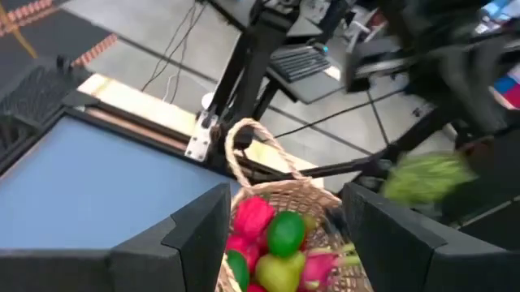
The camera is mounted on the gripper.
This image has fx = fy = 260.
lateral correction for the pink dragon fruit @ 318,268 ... right
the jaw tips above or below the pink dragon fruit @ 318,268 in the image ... above
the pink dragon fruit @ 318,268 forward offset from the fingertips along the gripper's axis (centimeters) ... 27.8
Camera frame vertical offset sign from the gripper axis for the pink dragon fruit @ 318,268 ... down
